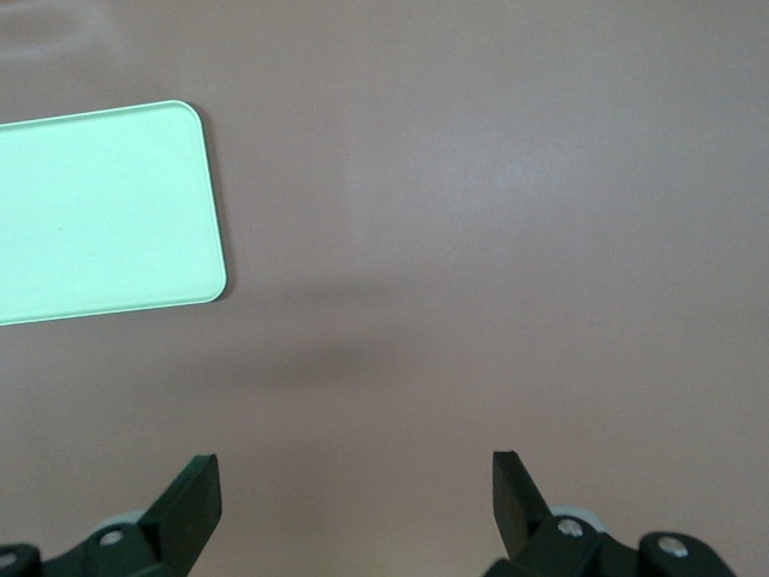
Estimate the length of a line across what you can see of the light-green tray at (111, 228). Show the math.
Physical size ≈ 26.6 cm
Edge pixels: (92, 113), (114, 311)
Size in the image = √((114 − 92)² + (311 − 113)²) = 199 px
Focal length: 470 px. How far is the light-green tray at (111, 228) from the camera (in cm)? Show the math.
Depth = focal length × physical size / size in the image = 470 × 26.6 / 199 = 62.8 cm
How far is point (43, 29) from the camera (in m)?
0.596
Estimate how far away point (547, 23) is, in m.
0.560
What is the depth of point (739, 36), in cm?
54.9
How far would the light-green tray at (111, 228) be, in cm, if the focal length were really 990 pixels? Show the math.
Depth = focal length × physical size / size in the image = 990 × 26.6 / 199 = 132.3 cm
